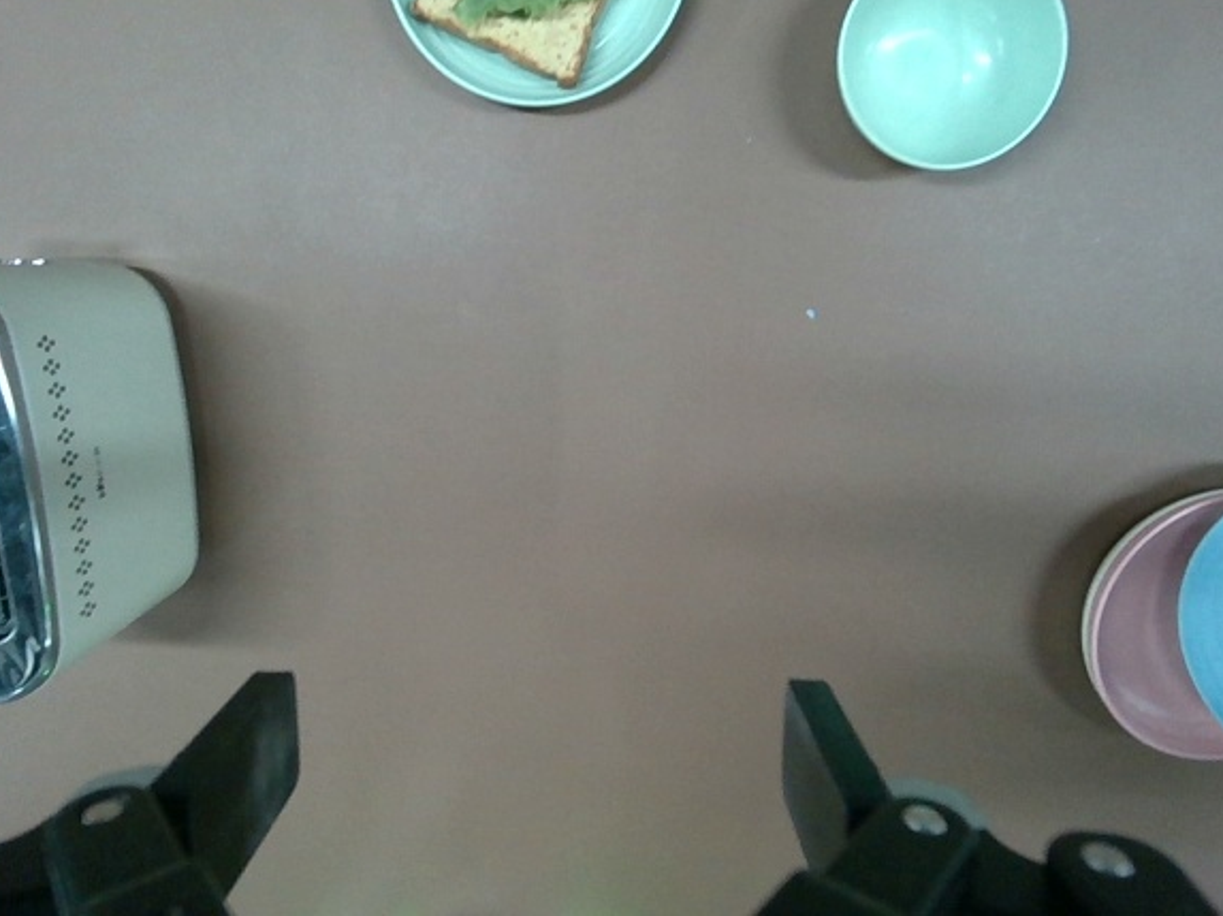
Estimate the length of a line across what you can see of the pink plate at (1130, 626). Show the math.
True size ≈ 17.4 cm
Opposite edges: (1161, 751), (1171, 505)
Apparent size = √((1171 − 1161)² + (751 − 505)²) = 246 px
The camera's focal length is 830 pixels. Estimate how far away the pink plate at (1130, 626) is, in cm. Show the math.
Distance from the camera = focal length × true size ÷ apparent size = 830 × 17.4 ÷ 246 = 58.7 cm
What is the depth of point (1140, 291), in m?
0.559
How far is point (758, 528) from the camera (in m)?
0.602
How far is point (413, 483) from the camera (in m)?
0.611
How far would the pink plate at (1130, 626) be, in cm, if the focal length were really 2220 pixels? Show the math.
Distance from the camera = focal length × true size ÷ apparent size = 2220 × 17.4 ÷ 246 = 157.0 cm
